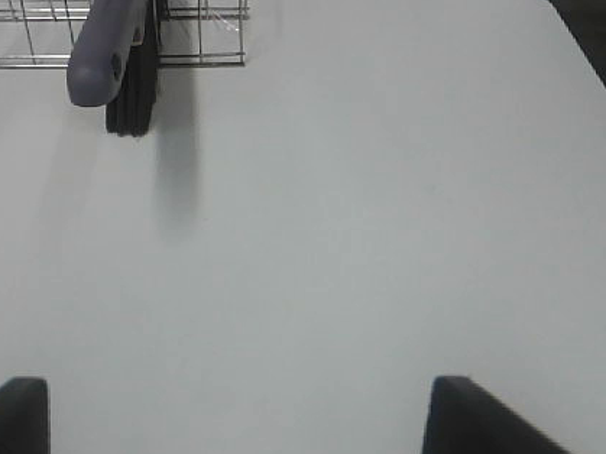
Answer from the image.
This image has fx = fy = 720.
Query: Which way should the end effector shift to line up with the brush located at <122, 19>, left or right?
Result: Left
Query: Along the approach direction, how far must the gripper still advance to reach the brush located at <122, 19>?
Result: 14.6 in
